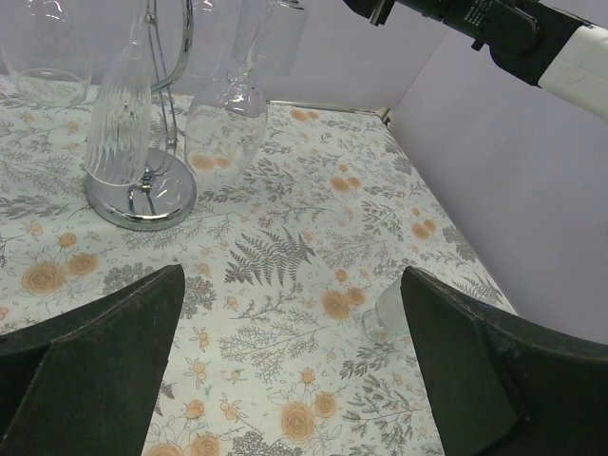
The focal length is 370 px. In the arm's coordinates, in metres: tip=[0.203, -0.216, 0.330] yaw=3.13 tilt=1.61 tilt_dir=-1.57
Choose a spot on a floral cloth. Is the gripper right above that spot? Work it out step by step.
Floral cloth: pixel (288, 251)
Going straight down, the gripper lands at: (165, 444)
Offset right in the image ~ 0.118 m
Offset up in the image ~ 0.272 m
Image right, in the arm's axes = (cos(yaw), sin(yaw)) = (cos(3.13), sin(3.13)) = (-1.000, 0.012)
Image up, in the arm's axes = (-sin(yaw), cos(yaw)) = (-0.012, -1.000)
Move = offset right * image right + offset up * image up = 0.118 * (-1.000, 0.012) + 0.272 * (-0.012, -1.000) = (-0.121, -0.271) m
Goal = tip + move = (0.203, -0.216) + (-0.121, -0.271) = (0.082, -0.487) m
Distance to move = sqrt((-0.121)**2 + (-0.271)**2) = 0.297 m
Lined up (within 0.02 m)? 0.297 >= 0.02, so no
